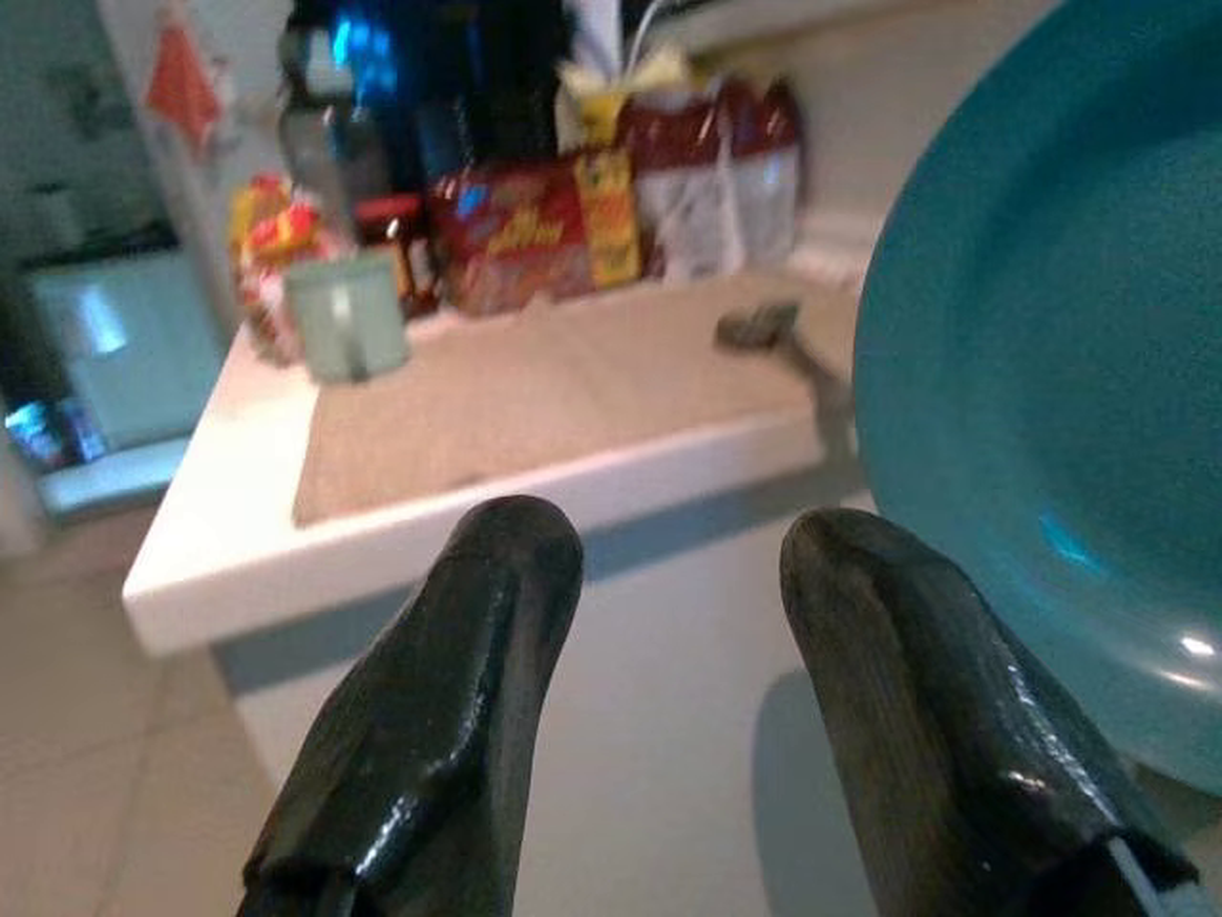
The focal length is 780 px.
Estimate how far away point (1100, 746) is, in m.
0.060
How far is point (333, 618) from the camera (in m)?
0.350
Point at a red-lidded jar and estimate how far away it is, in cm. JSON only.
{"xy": [388, 220], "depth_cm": 67.1}
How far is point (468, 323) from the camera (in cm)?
64.6
